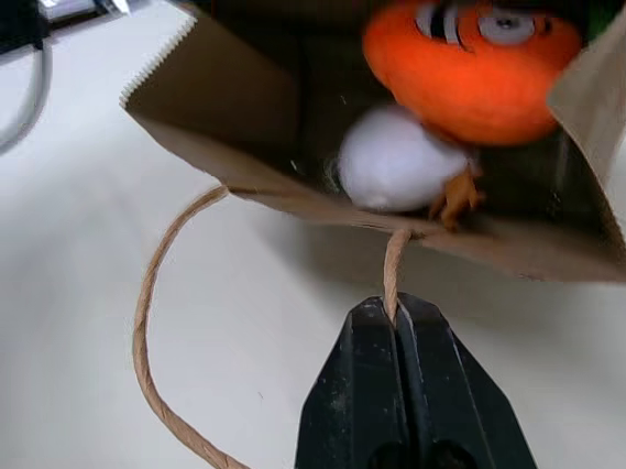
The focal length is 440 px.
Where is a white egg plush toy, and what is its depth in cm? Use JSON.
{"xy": [397, 167], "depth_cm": 19.7}
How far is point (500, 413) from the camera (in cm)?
6.2
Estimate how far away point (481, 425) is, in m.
0.060
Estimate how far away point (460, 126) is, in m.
0.179
